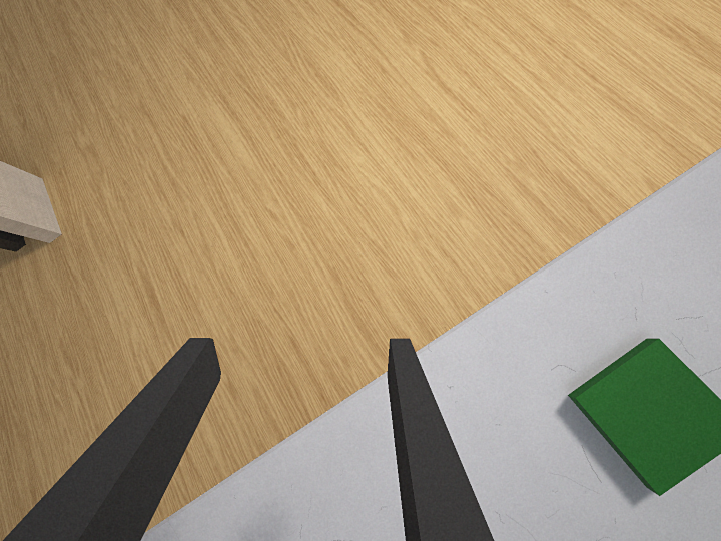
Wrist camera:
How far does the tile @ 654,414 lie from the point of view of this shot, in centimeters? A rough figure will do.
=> It's about 16 centimeters away.
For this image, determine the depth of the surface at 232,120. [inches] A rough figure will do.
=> About 47 inches.
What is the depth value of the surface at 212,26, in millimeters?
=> It's about 1312 millimeters away.
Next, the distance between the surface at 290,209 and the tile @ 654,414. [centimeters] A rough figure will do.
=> 101 centimeters or so.
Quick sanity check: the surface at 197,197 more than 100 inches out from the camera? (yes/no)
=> No.
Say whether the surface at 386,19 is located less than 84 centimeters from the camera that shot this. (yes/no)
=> No.
